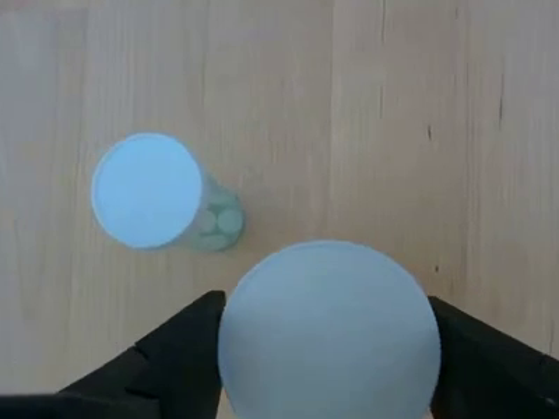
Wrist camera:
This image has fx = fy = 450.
- the white cap at (147,194) grasp width (mm): 26
- depth of the white cap at (147,194) (mm): 103
